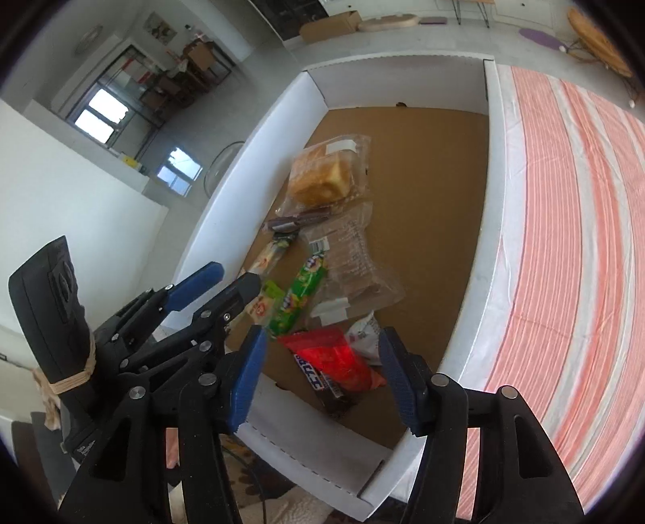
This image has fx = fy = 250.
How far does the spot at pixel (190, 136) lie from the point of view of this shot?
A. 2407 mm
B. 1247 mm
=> A
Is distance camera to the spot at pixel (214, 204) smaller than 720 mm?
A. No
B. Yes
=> B
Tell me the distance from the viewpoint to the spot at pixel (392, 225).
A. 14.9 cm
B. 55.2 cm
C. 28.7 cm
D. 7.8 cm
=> C
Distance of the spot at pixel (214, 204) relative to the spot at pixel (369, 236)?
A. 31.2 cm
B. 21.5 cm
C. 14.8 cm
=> B
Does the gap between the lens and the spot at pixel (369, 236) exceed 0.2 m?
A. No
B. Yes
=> B
